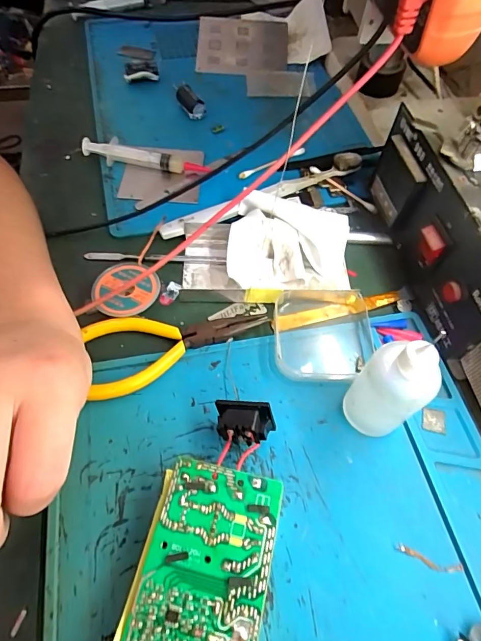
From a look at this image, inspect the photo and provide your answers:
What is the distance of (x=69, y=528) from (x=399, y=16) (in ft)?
1.006

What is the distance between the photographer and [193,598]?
17.8 centimetres

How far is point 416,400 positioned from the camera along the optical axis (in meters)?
0.194

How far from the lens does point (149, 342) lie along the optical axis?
0.270 metres

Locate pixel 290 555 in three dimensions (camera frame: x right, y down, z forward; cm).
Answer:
(2.6, 12.2, 20.8)

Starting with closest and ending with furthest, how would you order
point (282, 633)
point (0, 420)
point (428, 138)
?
point (0, 420), point (282, 633), point (428, 138)

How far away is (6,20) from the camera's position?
857mm

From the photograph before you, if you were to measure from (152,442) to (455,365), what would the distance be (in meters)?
0.197

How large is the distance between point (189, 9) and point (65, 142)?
304 millimetres

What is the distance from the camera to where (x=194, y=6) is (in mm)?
524

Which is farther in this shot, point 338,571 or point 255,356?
point 255,356

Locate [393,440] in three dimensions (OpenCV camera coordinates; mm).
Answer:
(91, 71, 239)

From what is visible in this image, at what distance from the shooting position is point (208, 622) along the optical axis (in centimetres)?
17.4

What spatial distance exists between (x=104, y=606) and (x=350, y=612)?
120mm

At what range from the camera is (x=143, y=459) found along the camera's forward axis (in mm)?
230

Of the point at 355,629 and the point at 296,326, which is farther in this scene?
the point at 296,326

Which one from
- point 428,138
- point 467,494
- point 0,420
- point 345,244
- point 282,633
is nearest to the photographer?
point 0,420

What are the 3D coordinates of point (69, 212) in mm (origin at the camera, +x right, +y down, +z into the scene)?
(-140, -89, 329)

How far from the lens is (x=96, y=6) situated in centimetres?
47.6

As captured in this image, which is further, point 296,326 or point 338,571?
point 296,326

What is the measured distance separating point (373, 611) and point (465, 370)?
14.8 centimetres

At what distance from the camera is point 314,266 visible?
1.005 ft

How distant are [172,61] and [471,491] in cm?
48.9
